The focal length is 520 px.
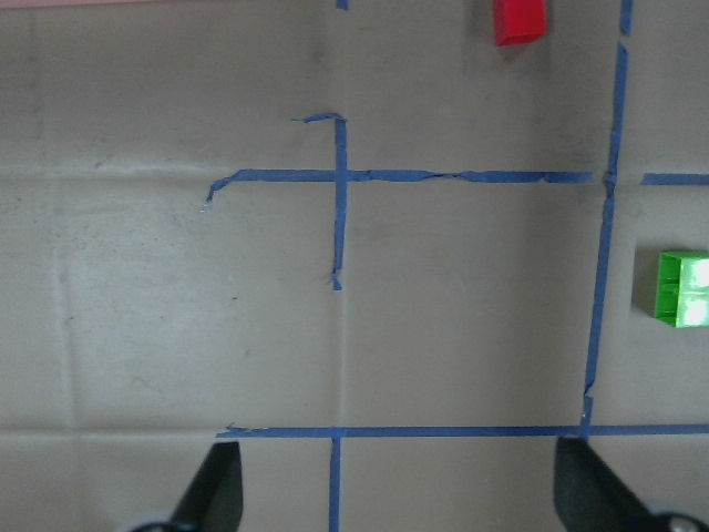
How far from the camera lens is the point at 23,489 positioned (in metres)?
0.492

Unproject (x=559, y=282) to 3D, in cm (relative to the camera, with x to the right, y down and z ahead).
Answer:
(18.5, 1.5, 46.9)

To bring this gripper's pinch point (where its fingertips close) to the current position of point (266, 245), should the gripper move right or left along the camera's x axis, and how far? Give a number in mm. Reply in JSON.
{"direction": "left", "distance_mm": 92}

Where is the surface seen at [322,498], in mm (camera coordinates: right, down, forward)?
(-33, 226, 502)

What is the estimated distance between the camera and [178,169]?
1.449ft

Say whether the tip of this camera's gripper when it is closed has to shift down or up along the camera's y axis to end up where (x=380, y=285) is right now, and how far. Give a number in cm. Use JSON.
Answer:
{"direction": "up", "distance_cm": 4.0}

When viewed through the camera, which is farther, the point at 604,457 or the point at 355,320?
the point at 604,457

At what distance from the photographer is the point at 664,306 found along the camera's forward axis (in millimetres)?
469

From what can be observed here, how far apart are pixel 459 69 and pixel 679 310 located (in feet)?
0.920

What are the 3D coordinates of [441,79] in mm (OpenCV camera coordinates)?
(71, -157, 434)

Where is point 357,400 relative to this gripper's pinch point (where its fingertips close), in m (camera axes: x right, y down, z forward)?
(-0.011, 0.069, 0.324)

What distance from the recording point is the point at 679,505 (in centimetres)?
51.4

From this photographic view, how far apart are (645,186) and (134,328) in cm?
47.3

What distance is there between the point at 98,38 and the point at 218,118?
115 millimetres

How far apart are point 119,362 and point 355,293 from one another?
8.87 inches

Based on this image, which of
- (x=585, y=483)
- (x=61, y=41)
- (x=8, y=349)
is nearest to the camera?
(x=585, y=483)

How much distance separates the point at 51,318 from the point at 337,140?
301 mm

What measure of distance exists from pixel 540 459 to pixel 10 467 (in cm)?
50.8

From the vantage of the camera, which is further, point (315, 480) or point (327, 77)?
point (315, 480)

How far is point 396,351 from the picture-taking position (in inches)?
18.77

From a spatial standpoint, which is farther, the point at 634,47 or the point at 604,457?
the point at 604,457

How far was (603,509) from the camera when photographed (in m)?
0.116

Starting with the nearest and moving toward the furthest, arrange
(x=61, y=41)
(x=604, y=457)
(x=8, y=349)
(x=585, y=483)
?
(x=585, y=483), (x=61, y=41), (x=8, y=349), (x=604, y=457)

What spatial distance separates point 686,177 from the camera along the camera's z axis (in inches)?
17.89

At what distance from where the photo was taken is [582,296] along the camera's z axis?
47.2 centimetres

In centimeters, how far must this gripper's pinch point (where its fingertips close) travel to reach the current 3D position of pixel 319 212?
31.3

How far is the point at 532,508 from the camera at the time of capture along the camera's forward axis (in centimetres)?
51.0
